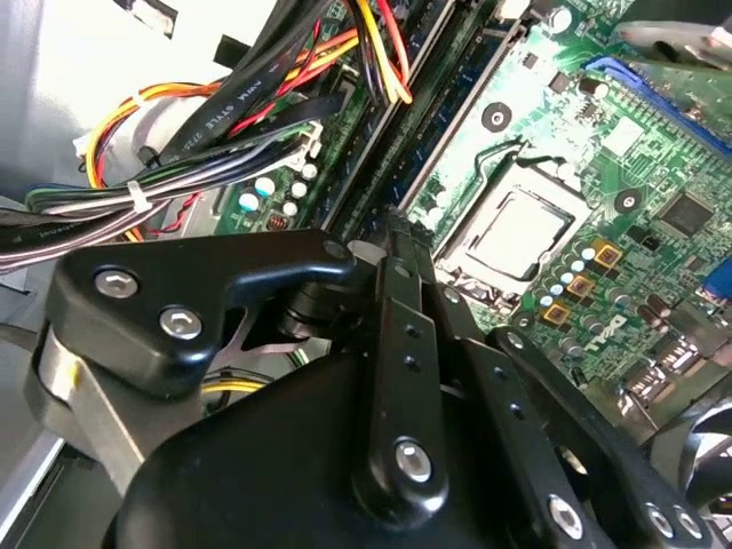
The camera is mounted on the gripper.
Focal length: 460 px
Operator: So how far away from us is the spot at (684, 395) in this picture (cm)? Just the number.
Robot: 23.8
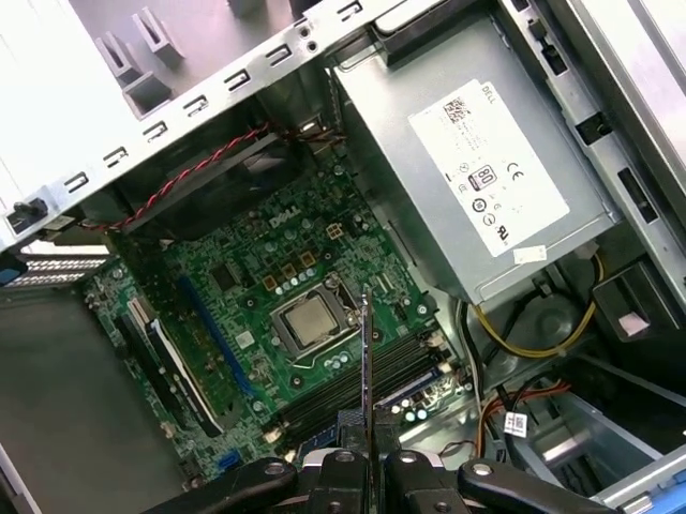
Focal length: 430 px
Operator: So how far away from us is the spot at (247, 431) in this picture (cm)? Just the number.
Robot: 35.0
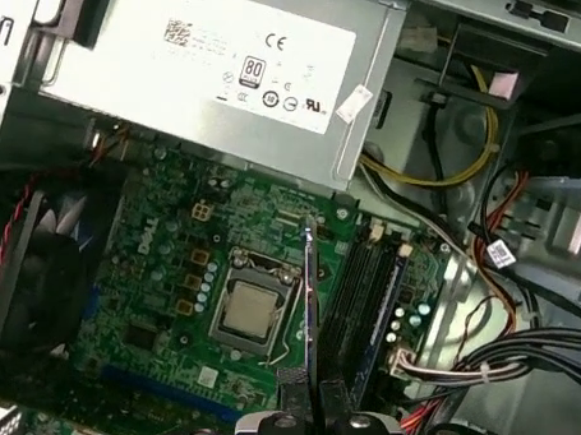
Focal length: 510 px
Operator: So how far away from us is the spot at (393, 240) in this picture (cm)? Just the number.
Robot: 33.3
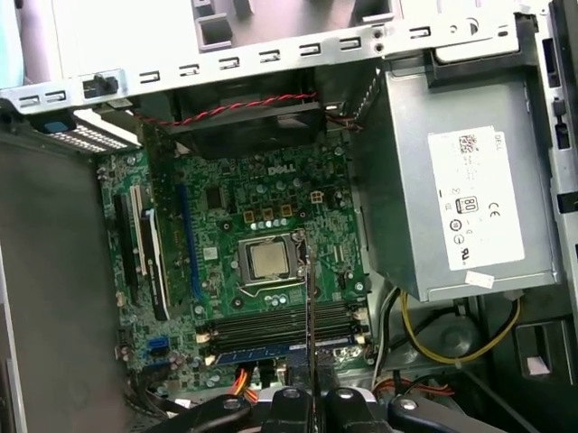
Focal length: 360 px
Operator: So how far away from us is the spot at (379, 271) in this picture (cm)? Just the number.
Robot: 31.4
